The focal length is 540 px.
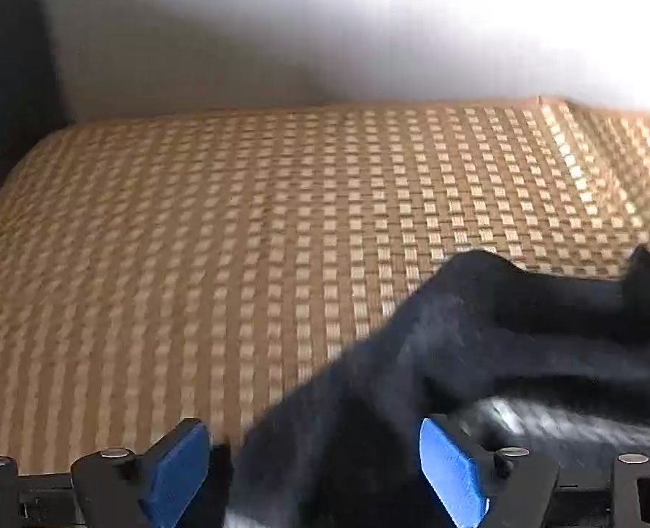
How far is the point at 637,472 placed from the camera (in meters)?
0.082

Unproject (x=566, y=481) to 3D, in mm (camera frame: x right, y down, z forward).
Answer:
(45, 39, 87)

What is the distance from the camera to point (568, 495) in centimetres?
8.3

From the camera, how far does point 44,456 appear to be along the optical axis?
0.294 meters

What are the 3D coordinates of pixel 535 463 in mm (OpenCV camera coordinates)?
(40, 37, 91)

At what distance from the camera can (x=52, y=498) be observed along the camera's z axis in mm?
79

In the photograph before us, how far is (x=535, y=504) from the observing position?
7.6 cm

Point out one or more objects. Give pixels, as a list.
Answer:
- woven mat (222,240)

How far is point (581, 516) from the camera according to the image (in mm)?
80

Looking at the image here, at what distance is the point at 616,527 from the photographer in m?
0.065

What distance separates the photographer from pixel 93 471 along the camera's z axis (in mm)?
87
